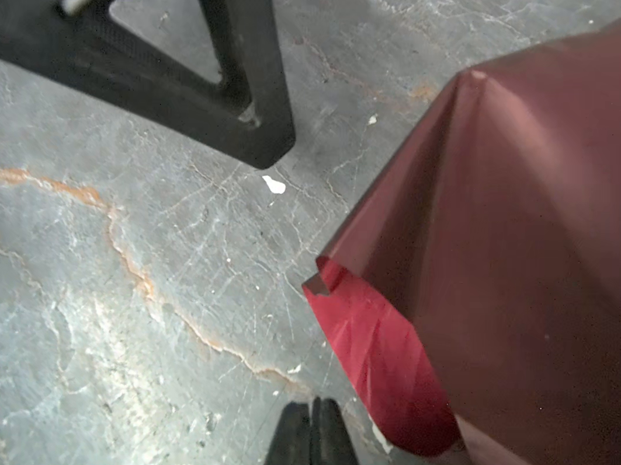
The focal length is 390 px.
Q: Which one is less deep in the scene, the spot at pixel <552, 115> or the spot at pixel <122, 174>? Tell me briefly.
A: It looks like the spot at pixel <552, 115> is nearer.
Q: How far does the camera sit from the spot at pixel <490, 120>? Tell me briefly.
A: The spot at pixel <490, 120> sits about 9.3 cm away.
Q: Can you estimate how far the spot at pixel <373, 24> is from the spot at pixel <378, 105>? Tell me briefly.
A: 4.6 cm or so.
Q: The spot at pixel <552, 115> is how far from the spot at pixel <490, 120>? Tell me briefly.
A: It's about 1.3 cm.
